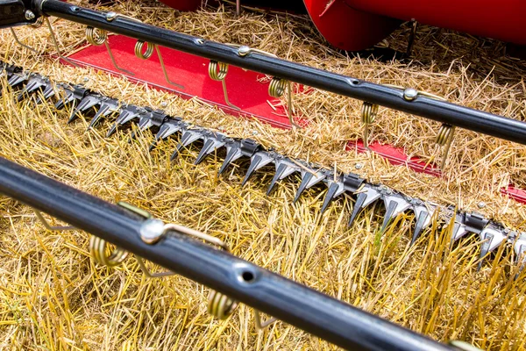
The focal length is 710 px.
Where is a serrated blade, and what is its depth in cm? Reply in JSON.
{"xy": [364, 200], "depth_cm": 160.8}
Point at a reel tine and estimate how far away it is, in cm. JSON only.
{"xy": [279, 92], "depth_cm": 160.3}
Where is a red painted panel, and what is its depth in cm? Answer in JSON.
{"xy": [190, 79], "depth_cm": 203.0}
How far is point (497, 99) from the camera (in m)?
1.94
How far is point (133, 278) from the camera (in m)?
1.50
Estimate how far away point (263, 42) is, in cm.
222.2
